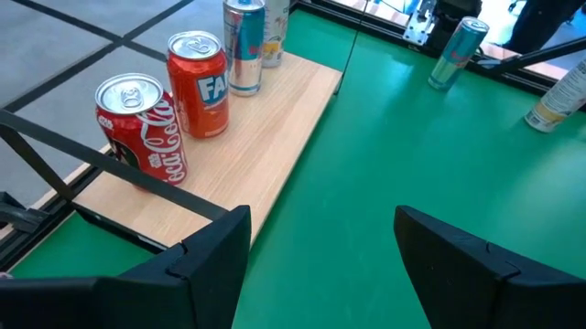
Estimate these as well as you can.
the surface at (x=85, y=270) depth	0.331 meters.
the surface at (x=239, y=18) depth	0.365 meters.
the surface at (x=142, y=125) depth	0.256 meters.
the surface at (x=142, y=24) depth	2.174 meters.
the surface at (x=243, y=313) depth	0.332 meters.
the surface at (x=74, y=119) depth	1.533 meters.
